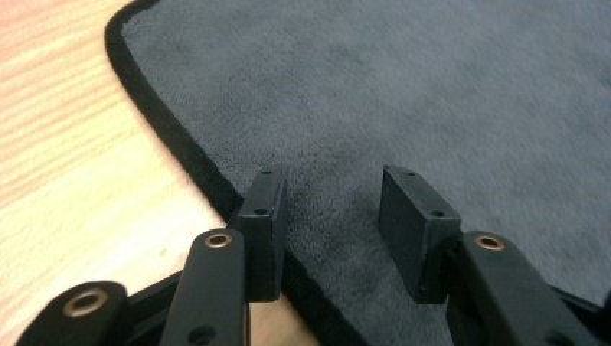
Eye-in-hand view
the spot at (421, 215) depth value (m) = 0.07
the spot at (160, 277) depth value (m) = 0.10
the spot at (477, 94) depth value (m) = 0.15
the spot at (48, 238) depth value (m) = 0.11
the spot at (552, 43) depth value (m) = 0.17
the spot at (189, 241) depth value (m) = 0.11
